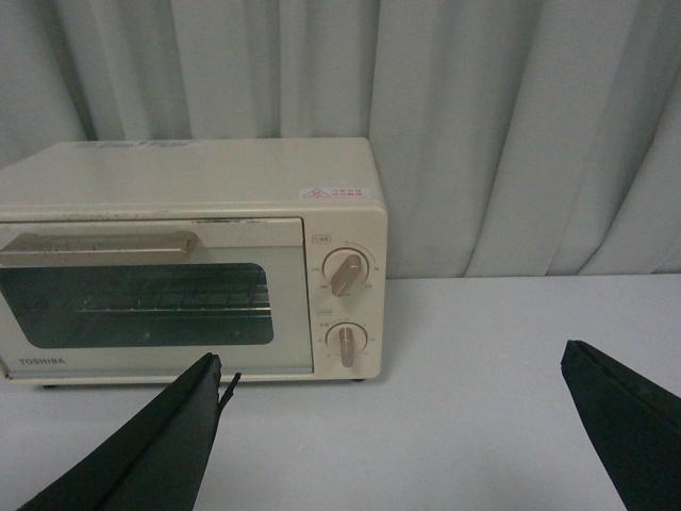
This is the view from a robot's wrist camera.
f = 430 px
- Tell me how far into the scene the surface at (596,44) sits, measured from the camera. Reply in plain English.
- Estimated at 40.8 centimeters.
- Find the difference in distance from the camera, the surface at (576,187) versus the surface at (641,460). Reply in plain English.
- Around 42.2 centimeters deeper.
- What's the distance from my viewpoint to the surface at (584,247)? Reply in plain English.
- Somewhere near 57.8 centimeters.
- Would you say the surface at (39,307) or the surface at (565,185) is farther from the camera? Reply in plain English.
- The surface at (565,185), I'd say.
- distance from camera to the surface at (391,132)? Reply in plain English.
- The depth is 47.8 centimeters.
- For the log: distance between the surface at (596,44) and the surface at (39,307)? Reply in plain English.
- About 56.9 centimeters apart.
